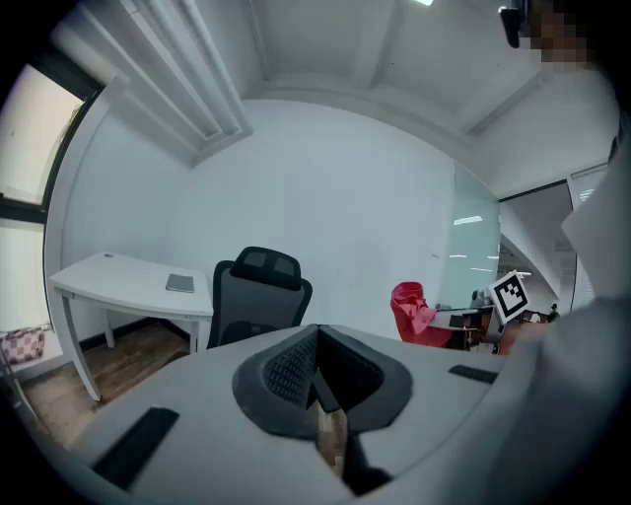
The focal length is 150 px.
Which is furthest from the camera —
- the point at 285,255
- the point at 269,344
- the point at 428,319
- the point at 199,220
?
the point at 199,220

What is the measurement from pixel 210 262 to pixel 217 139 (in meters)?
1.184

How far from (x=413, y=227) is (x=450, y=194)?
0.633m

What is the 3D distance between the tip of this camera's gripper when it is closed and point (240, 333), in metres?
0.756

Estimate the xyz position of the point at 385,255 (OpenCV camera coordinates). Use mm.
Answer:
(519, 30, 1083)

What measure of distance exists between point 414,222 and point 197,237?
5.919ft

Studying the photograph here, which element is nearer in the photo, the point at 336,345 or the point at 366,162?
the point at 336,345

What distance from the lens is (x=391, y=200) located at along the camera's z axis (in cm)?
110.1

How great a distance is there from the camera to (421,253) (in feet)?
3.596

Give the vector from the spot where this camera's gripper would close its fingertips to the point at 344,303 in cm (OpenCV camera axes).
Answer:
(19.4, 32.7, 95.0)

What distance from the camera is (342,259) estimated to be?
3.509 ft

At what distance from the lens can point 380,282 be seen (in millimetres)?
1075

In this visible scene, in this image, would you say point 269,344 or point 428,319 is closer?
point 269,344

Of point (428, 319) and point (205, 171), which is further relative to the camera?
point (205, 171)

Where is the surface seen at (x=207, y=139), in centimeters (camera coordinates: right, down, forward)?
(-109.4, -112.5, 107.1)

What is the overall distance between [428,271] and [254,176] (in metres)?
1.646

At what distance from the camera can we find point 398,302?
0.750ft

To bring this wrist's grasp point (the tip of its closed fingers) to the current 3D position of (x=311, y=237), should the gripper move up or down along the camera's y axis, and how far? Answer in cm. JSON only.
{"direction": "up", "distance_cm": 16.1}

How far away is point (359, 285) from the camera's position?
1068mm

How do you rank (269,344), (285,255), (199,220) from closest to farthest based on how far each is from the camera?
(269,344) → (285,255) → (199,220)

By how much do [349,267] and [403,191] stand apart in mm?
800

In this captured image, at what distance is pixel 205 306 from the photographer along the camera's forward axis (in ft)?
1.907

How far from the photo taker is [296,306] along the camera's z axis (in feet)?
2.625

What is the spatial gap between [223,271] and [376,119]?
1.827 metres

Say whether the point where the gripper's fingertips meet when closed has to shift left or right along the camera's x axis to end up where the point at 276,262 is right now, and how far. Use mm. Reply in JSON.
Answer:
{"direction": "left", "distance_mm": 219}

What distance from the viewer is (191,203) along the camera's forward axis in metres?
1.041

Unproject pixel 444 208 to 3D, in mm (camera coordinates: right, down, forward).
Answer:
(1192, -409, 1121)
